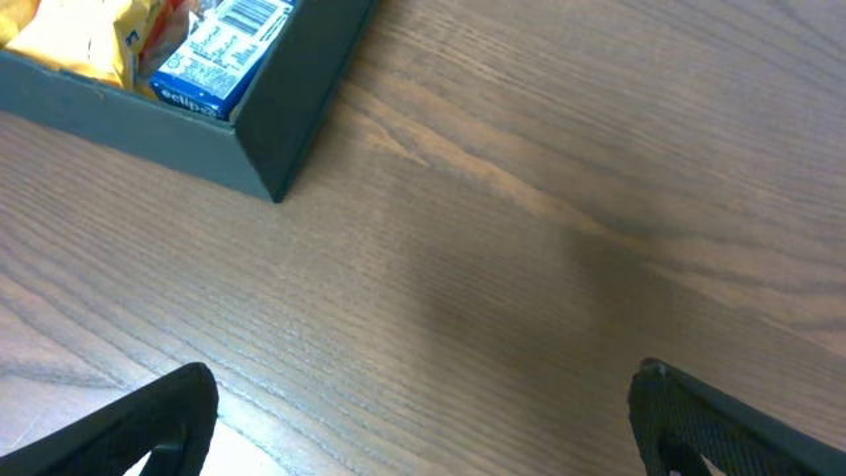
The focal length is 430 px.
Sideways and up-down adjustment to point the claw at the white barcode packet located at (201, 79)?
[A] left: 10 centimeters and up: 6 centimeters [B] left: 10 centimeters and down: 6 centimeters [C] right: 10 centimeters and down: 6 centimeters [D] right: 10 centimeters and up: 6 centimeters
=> A
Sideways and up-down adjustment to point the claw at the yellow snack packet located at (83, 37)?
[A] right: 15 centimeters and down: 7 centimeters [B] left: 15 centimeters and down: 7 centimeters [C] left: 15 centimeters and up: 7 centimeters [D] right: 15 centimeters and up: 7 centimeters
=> C
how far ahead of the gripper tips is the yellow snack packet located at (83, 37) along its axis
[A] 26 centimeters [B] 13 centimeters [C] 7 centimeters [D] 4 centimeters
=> B
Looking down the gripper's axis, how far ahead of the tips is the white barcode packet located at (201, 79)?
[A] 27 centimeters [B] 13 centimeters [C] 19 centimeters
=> B
